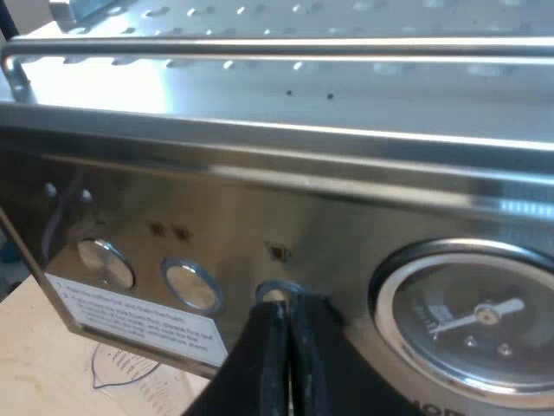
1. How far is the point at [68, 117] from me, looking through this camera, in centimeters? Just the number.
12.4
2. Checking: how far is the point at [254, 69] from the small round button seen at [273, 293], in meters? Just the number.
0.052
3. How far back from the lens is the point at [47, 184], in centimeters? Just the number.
14.1
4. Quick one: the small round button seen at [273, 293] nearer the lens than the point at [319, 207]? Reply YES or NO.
NO
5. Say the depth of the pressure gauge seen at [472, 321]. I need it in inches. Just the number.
4.3
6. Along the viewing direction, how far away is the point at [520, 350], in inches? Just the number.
4.2
